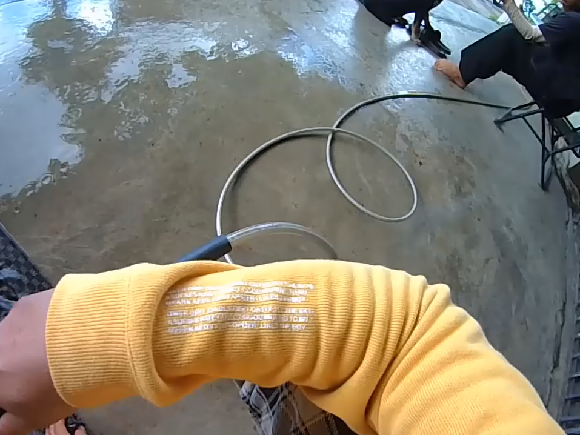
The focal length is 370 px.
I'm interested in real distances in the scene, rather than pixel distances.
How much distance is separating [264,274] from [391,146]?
3.605ft

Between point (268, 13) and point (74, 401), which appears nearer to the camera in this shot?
point (74, 401)

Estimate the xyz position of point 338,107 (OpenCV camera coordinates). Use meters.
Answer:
(0.165, -0.368, 1.200)

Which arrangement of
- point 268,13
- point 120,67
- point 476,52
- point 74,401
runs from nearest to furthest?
point 74,401
point 120,67
point 268,13
point 476,52

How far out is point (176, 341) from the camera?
6.59 inches

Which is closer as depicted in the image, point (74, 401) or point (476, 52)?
point (74, 401)

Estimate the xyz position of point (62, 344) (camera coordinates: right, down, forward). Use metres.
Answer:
(-0.110, 0.061, 0.149)

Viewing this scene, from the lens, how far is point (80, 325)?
155mm

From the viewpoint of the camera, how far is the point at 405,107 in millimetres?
1392

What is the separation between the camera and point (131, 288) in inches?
6.55

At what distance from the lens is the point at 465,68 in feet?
5.483

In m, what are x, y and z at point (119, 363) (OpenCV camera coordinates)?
(-0.080, 0.068, 0.152)

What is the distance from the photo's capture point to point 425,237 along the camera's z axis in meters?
1.062

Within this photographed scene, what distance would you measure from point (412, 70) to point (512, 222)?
2.667ft

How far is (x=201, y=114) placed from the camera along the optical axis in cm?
96.0

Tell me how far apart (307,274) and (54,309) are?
0.141m

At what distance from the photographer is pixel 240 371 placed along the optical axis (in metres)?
0.184

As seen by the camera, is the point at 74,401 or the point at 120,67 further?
the point at 120,67

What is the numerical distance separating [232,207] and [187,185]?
11.9cm

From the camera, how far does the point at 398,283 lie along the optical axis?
0.764 feet

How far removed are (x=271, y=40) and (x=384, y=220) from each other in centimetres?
78.0

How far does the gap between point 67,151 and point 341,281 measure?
31.72 inches

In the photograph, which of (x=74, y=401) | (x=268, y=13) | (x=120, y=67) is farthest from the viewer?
(x=268, y=13)
